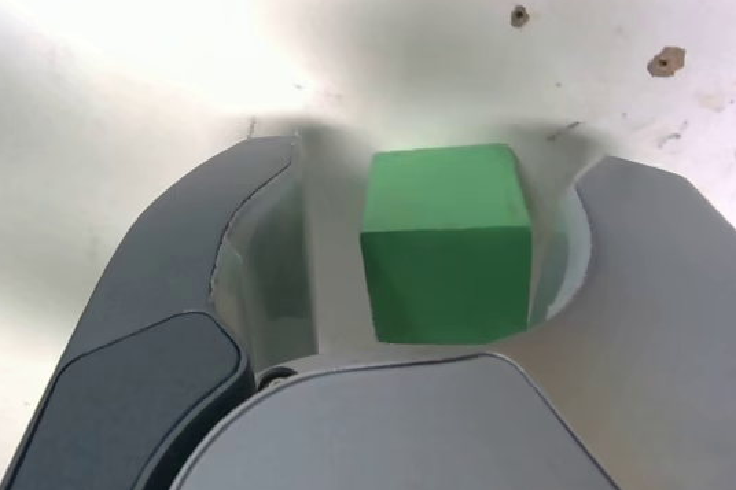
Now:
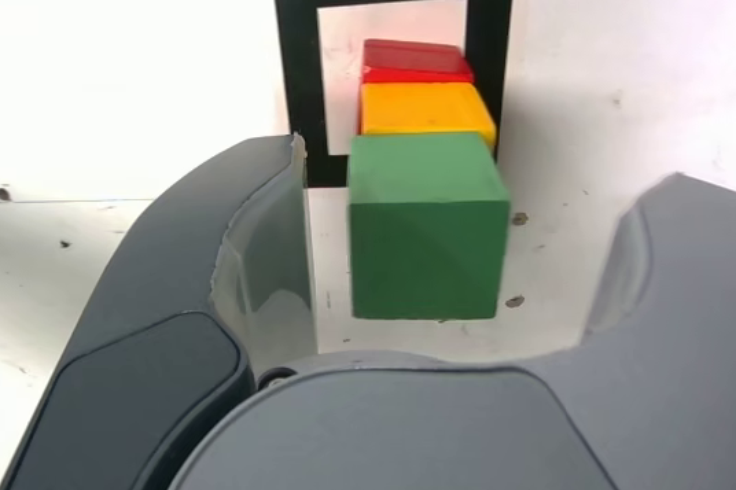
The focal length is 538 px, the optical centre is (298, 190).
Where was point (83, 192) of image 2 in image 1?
out of view
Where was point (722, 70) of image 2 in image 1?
out of view
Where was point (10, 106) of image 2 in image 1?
out of view
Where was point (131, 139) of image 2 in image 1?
out of view
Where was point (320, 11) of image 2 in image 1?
out of view
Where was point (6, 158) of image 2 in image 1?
out of view
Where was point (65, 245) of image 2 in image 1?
out of view
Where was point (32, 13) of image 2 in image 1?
out of view
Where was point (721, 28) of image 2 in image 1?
out of view
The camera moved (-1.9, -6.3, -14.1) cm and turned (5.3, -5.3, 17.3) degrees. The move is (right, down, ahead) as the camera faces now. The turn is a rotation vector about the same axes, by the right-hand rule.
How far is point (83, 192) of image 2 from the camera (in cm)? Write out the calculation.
Match in image 1: out of view, so can't triangulate
Depth: about 28.8 cm
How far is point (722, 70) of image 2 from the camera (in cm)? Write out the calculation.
Match in image 1: out of view, so can't triangulate
Depth: about 22.3 cm
